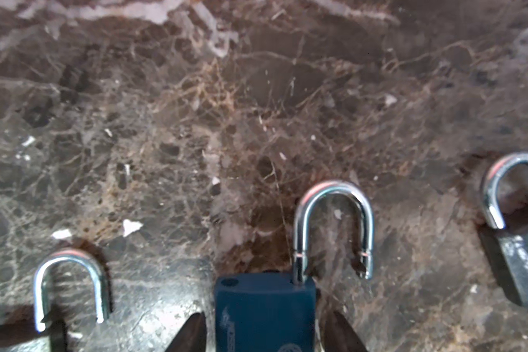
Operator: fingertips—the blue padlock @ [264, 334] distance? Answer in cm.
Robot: 0.3 cm
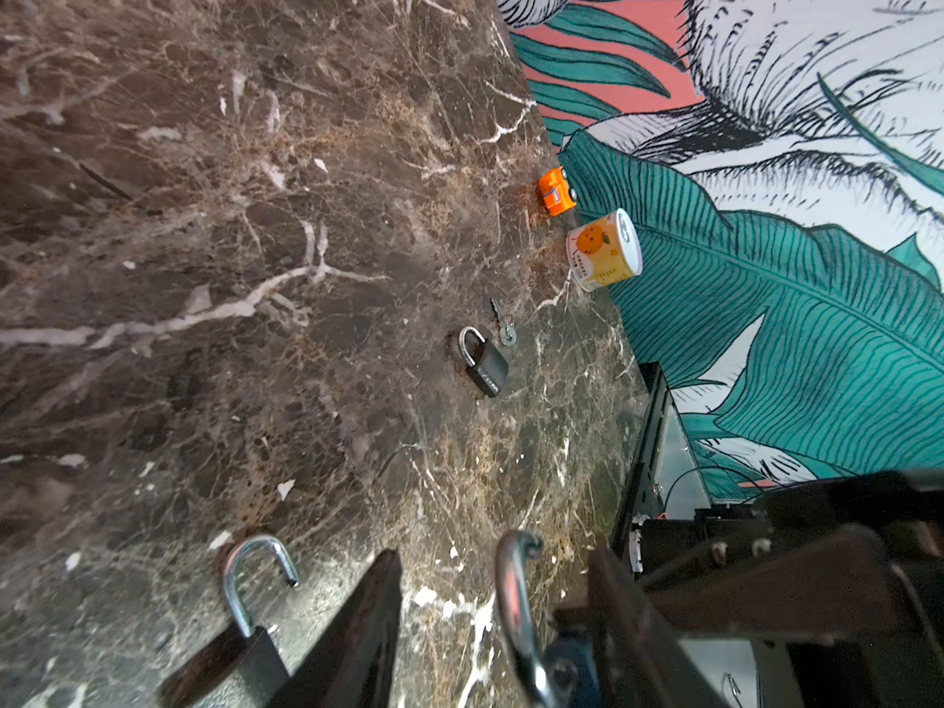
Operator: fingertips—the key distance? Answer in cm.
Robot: 24.2 cm
